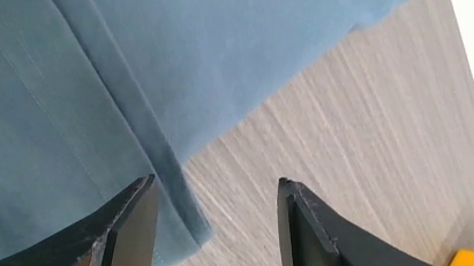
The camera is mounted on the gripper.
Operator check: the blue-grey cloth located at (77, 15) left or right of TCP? Left
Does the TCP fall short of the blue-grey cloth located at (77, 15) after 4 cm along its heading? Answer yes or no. Yes
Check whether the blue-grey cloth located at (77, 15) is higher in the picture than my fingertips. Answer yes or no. Yes
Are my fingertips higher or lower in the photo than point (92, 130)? Lower
